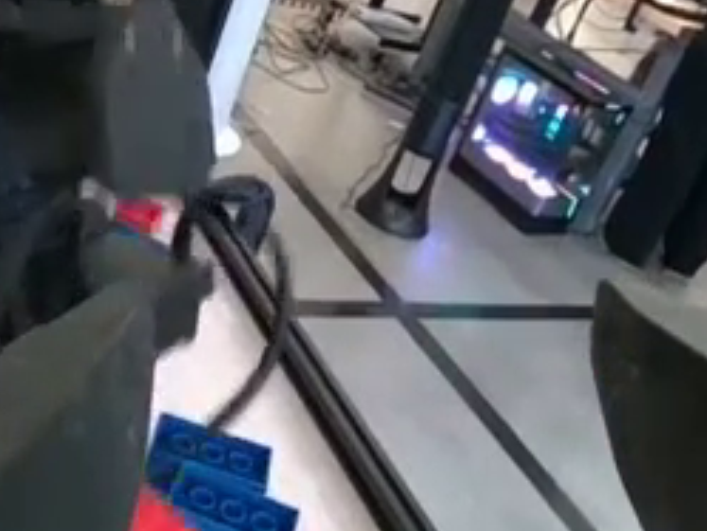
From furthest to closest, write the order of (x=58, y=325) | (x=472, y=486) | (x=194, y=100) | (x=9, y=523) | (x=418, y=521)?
(x=472, y=486) > (x=418, y=521) > (x=194, y=100) > (x=58, y=325) > (x=9, y=523)

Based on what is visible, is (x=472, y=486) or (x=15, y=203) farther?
(x=472, y=486)

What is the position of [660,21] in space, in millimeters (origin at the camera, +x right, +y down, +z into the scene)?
(1026, -827, 3144)

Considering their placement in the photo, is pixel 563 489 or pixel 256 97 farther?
pixel 256 97

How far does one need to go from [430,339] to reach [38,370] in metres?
2.461

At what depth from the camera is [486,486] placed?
6.830ft

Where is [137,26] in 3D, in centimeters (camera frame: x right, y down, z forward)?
(-7.9, -8.7, 32.5)

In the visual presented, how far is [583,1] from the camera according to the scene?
149.46 inches

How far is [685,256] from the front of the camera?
3.338m

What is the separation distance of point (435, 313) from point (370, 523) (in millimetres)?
2140

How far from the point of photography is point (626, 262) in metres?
3.456

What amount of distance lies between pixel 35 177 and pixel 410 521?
28.6 cm

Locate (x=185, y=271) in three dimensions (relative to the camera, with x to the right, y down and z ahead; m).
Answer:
(-0.070, 0.002, 0.381)

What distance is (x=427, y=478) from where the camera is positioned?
6.628 feet

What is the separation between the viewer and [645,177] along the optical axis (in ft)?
10.555

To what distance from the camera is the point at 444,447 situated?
7.027 feet

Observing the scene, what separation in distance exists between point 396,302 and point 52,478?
8.351ft

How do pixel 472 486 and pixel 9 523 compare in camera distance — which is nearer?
pixel 9 523

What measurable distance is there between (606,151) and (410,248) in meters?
0.864

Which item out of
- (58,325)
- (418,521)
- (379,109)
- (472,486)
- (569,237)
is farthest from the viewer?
(379,109)

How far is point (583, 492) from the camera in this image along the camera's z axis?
2.202m

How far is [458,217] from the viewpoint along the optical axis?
3321mm

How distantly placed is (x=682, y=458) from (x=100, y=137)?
262 mm
